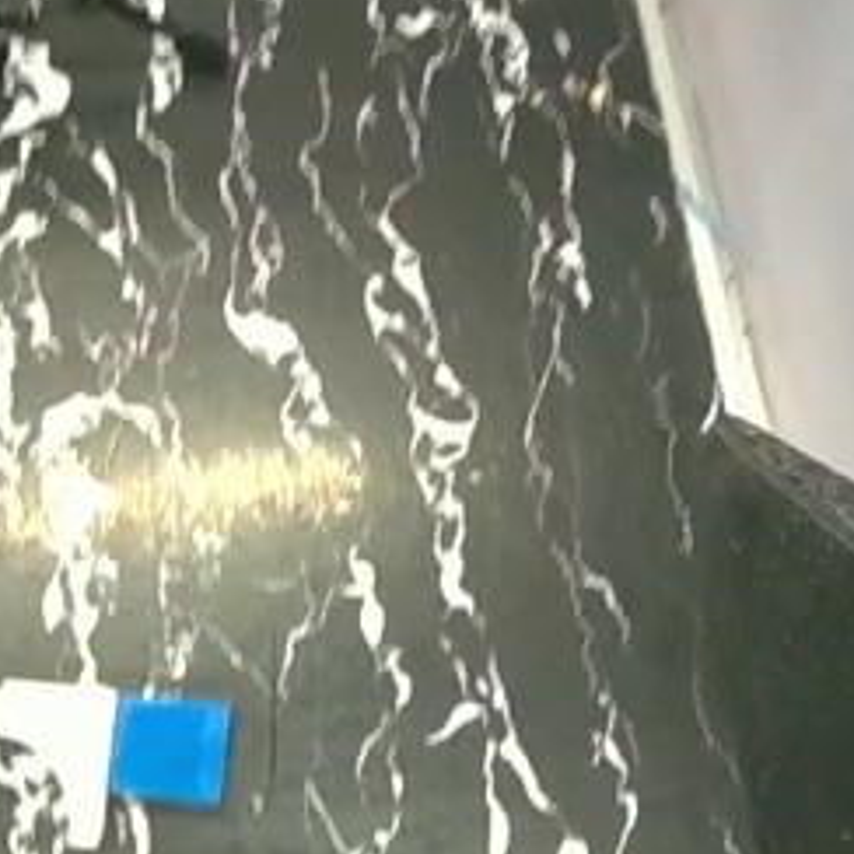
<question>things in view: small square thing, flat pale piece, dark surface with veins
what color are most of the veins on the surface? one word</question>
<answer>white</answer>
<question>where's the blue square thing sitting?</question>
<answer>on the dark surface, next to the white piece</answer>
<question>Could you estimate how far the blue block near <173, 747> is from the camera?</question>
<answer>18.0 in, roughly.</answer>
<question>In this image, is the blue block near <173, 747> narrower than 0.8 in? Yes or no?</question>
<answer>no</answer>
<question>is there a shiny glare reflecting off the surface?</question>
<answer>yes, there's a bright yellowish glare on it.</answer>
